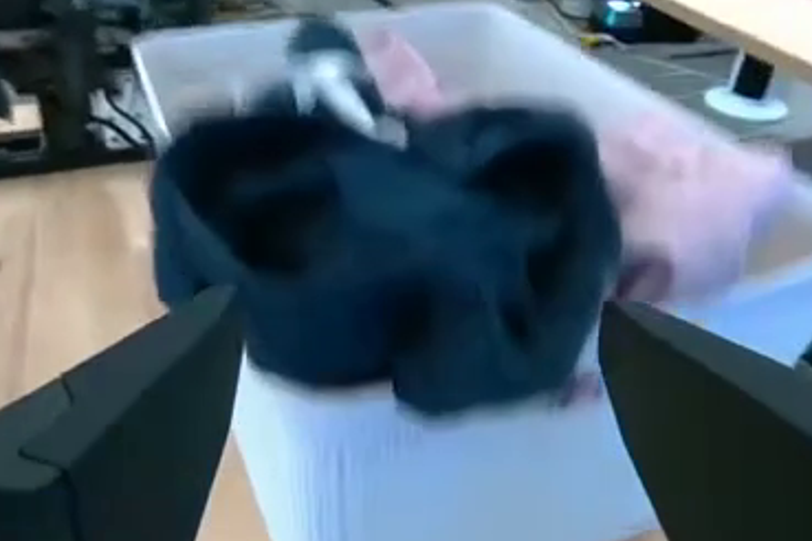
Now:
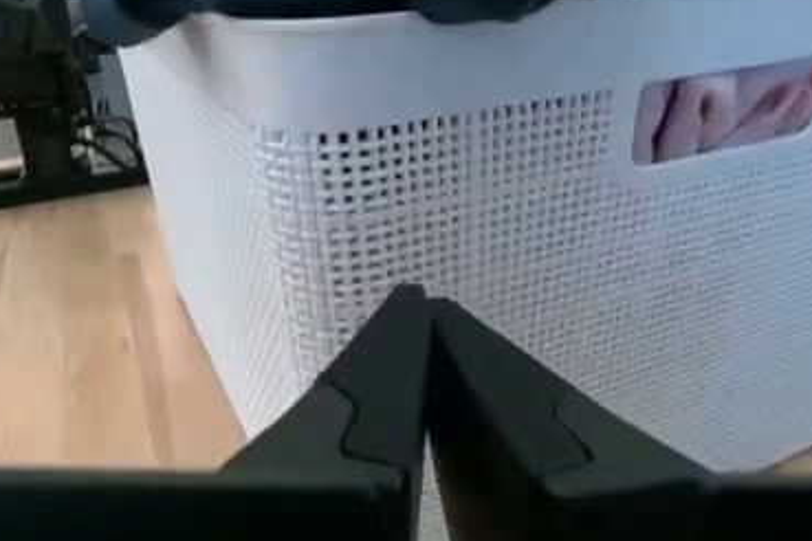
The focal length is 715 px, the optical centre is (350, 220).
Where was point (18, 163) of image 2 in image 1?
[36, 131]
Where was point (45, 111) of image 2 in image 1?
[64, 89]
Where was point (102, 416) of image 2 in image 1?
hidden
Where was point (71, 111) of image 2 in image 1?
[88, 89]
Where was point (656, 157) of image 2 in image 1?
[563, 407]
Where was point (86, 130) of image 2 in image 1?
[102, 110]
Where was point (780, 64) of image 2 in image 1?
hidden
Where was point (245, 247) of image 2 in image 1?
[265, 425]
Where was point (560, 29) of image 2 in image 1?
hidden
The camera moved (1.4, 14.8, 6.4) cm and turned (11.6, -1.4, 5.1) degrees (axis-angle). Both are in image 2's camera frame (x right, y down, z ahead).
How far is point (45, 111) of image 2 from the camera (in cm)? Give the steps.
Match in image 1: (64, 89)
Lens distortion: small
With the camera's turn undone = (64, 89) rotated by (-11.6, 1.4, -5.1) degrees = (84, 260)
Shift in y = 260 − 111 = 149 px
Pixels from centre = 260 − 220 = 40 px
Depth = (focal length × move down − pixels from centre × move ahead) ÷ shift = (715 × 14.8 − 40 × 6.4) ÷ 149 = (10582 − 256) ÷ 149 = 10326 ÷ 149 = 69.3 cm
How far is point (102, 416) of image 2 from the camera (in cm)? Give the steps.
Match in image 1: hidden, so can't triangulate
Estimated depth ≈ 38.0 cm
